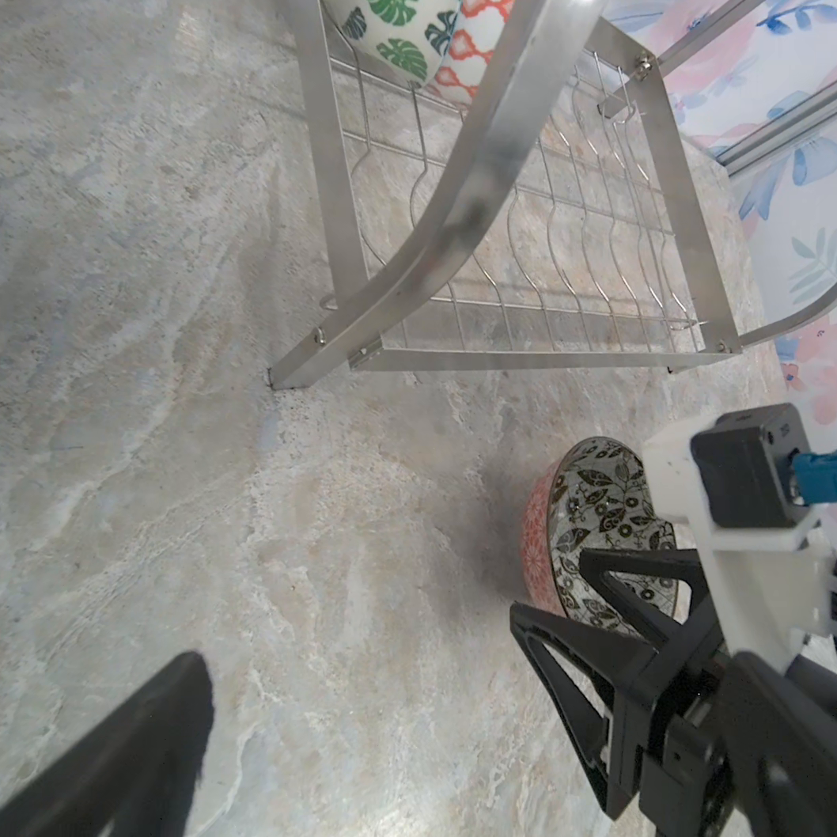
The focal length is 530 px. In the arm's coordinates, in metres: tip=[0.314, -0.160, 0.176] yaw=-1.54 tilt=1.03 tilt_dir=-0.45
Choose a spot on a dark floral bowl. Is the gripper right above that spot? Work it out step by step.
Dark floral bowl: pixel (588, 505)
Spot straight below the gripper: (212, 646)
Error right in the picture ~ 0.194 m
Error up in the picture ~ 0.067 m
Picture right, in the arm's axes = (cos(yaw), sin(yaw)) = (cos(-1.54), sin(-1.54)) = (0.031, -1.000)
Picture up, in the arm's axes = (-sin(yaw), cos(yaw)) = (1.000, 0.031)
Move = error right * picture right + error up * picture up = 0.194 * (0.031, -1.000) + 0.067 * (1.000, 0.031) = (0.073, -0.192) m
New position = tip + move = (0.314, -0.160) + (0.073, -0.192) = (0.387, -0.352) m
Distance to move = sqrt(0.073**2 + (-0.192)**2) = 0.205 m
Lined up (within 0.02 m)? 0.205 >= 0.02, so no
